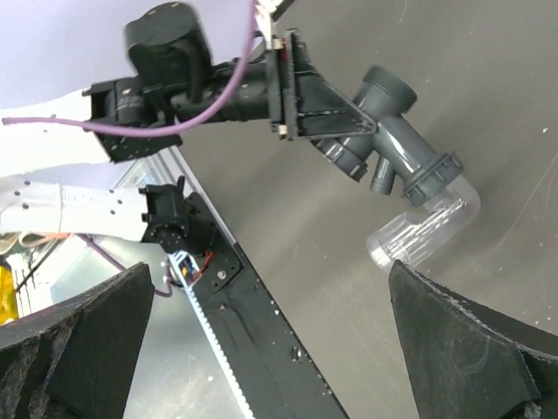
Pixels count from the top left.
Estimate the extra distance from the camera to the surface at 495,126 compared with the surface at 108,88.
8.2 cm
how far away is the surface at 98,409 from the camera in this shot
10.2 cm
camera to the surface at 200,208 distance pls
71.7 cm
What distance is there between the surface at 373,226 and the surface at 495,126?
19.6 cm
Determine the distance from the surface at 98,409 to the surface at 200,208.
62.4 cm
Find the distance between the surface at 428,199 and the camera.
38.0 cm
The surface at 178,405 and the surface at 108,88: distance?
48.1 cm
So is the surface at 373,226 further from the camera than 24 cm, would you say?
Yes
